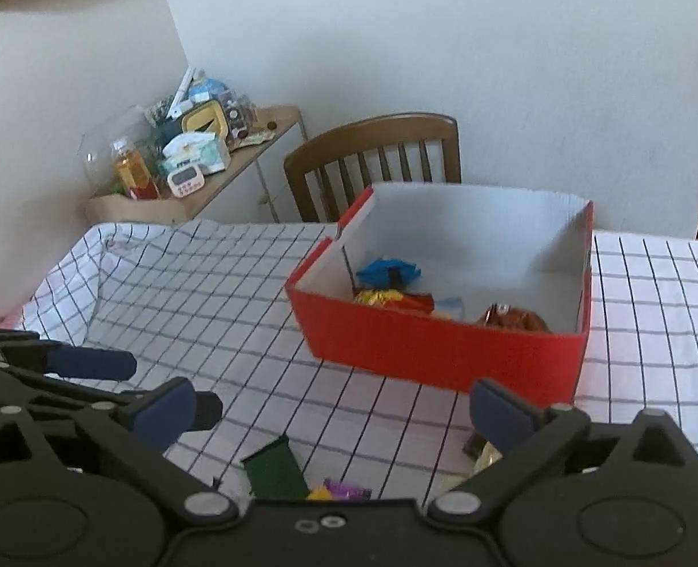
Point [395, 328] is how far from the camera?
A: 73.8 cm
B: 36.1 cm
B
What's the spatial distance between point [143, 116] and point [244, 527]?
A: 64.7 cm
B: 111.8 cm
B
What's the additional depth of point [457, 312] compared with point [244, 527]?
A: 79.1 cm
B: 38.4 cm
B
What's the distance to point [143, 116] from the camera position?
A: 93.5 cm
B: 192.7 cm
C: 818.1 cm
D: 397.0 cm
A
Is point [573, 308] located more distant from the camera compared to point [429, 345]?
A: Yes
B: No
A
Has point [338, 306] got more than 90 cm of space between it and the camera?
A: No
B: Yes
A
Find the distance between point [429, 345] and point [573, 308].
A: 20.6 cm
B: 9.8 cm
A
Give the 3D distance separating point [395, 328] and point [457, 312].
A: 10.4 cm
B: 18.4 cm
A
